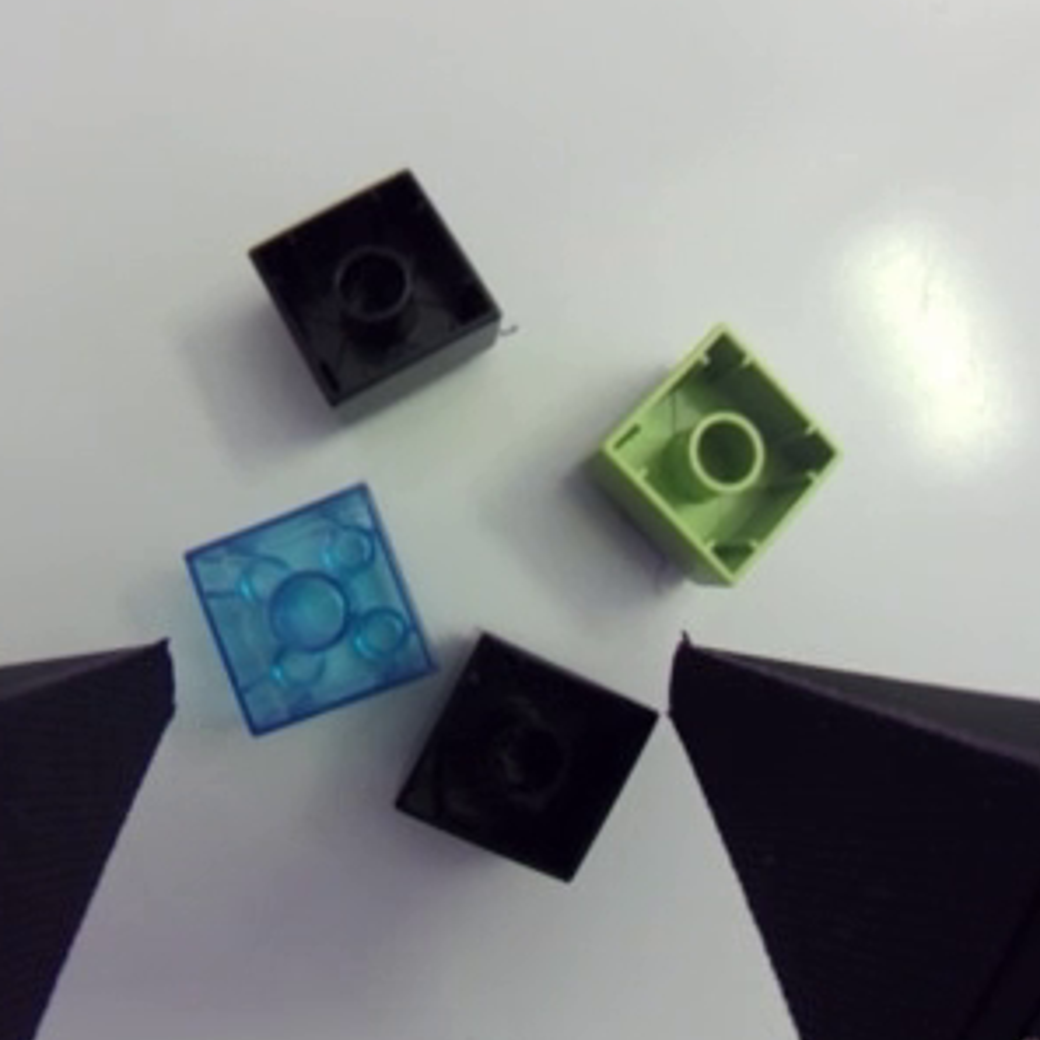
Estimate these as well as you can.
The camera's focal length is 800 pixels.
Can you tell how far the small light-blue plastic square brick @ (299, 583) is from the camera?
Along the camera's viewing axis, the small light-blue plastic square brick @ (299, 583) is 12.2 centimeters out.

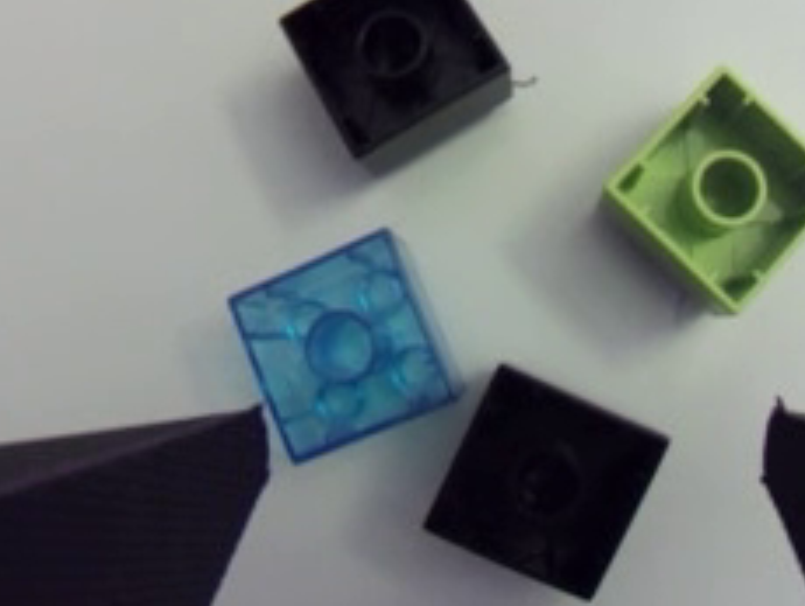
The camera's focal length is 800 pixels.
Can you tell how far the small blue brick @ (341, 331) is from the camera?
Along the camera's viewing axis, the small blue brick @ (341, 331) is 13.2 centimeters out.

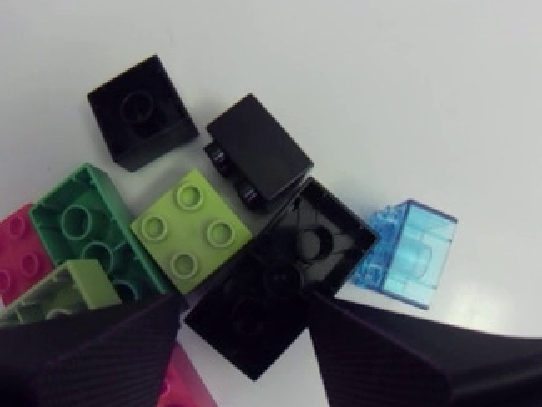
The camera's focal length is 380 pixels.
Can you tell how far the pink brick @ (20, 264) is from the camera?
Along the camera's viewing axis, the pink brick @ (20, 264) is 12.6 centimeters out.

